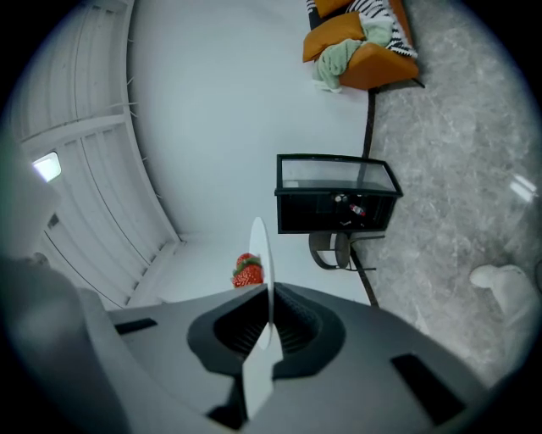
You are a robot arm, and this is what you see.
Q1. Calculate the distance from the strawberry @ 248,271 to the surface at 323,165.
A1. Roughly 41.0 in in a straight line.

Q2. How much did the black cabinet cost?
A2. The photo can't tell.

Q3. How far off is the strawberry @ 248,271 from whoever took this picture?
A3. 5.3 in, roughly.

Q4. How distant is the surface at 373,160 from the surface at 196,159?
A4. roughly 70.3 in

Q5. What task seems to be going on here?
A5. The gripper seems to be holding or carrying a white dish with a red, strawberry-like item on it.

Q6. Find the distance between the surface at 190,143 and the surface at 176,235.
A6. Roughly 56.8 in.

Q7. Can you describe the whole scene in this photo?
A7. A fisheye view, turned sideways, shows a gripper holding a thin white dish-like object with something red that looks like a strawberry beside it. Behind it is a room with pale walls, a grey floor, a black cabinet with a glass section and a chair. An orange-brown seat with cushions, a pale green cloth and black-and-white striped fabric is also visible.

